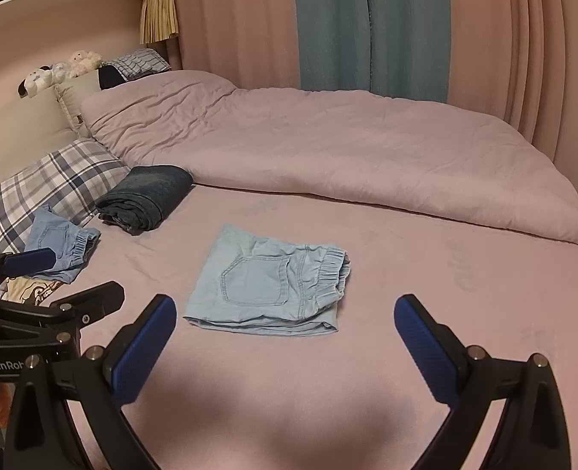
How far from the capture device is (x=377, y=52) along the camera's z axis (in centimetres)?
90.7

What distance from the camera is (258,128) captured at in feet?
2.79

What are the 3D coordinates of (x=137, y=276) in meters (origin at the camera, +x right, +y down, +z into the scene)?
(-0.310, 0.087, 0.474)

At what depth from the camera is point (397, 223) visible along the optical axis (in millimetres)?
534

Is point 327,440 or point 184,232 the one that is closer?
point 327,440

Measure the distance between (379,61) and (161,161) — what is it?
38.53 inches

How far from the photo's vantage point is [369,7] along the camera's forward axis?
787 mm

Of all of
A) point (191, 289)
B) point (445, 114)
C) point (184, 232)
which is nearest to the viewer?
point (191, 289)

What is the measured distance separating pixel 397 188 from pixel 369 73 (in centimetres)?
77.8

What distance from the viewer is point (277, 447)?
0.806 ft

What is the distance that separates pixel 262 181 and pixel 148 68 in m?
1.04

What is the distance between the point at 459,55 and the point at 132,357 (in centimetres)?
134.3

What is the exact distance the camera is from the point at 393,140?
694mm

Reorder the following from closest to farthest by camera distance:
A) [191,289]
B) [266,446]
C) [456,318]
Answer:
[266,446]
[456,318]
[191,289]

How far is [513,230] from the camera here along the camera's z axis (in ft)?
1.53

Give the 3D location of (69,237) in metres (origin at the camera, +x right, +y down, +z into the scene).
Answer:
(-0.550, 0.013, 0.495)

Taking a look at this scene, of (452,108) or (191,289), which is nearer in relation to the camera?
(191,289)

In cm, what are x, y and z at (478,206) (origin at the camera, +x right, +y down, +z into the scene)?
(41.8, -5.7, 47.5)

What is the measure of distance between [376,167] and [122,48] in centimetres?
157.3

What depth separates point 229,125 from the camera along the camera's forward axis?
91.2 cm

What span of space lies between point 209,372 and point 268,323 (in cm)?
11.6

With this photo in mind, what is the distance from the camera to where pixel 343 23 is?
0.88 metres
